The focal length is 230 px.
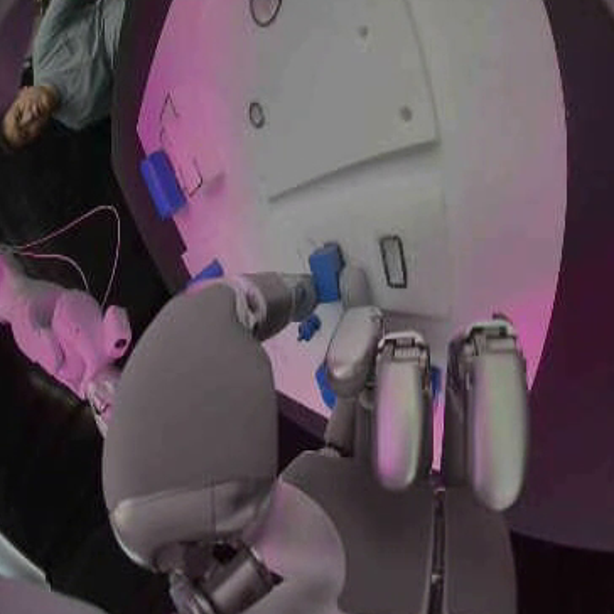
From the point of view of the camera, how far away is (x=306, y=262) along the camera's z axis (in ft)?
0.496

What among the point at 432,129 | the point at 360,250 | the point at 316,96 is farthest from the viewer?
the point at 360,250

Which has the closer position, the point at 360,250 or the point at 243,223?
the point at 360,250

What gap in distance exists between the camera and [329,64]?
78mm

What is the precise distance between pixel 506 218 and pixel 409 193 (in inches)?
1.71

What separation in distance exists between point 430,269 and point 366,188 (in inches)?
1.74

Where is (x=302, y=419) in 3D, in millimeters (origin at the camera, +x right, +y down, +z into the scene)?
(-9, 176, 428)

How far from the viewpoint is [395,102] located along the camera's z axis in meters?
0.072

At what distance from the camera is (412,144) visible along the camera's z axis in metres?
0.076

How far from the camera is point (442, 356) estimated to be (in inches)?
4.90

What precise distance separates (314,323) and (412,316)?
0.269ft

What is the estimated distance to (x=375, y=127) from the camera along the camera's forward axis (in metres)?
0.081

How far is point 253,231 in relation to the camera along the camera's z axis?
176 mm

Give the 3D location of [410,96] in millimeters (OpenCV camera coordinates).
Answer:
(38, -64, 67)

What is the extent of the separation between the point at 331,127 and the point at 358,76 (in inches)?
0.90

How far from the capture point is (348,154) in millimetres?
95

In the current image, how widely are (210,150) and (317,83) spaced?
0.104m

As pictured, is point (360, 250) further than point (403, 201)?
Yes

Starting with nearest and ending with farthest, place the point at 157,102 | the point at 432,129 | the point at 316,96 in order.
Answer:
the point at 432,129 < the point at 316,96 < the point at 157,102

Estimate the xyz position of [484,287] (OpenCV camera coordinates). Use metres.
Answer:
(0.084, -0.008, 0.088)

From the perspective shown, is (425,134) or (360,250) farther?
(360,250)

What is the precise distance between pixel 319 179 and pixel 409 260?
59 mm

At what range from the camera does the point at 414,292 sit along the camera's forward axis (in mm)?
110
